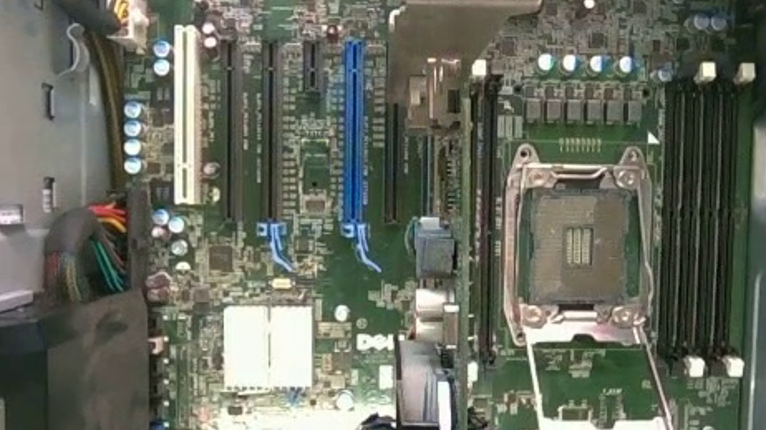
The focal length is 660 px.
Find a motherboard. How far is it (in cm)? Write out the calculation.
Position in the image: (297, 195)
Edge pixels: (154, 226), (744, 219)
Span in the image = sqrt((744 - 154)^2 + (226 - 219)^2) = 590 px
Real span: about 30.2 cm
Distance from the camera = focal length * real span / span in the image = 660 * 30.2 / 590 = 33.8 cm
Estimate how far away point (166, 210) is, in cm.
32.5
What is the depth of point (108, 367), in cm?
26.5
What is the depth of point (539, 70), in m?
0.328
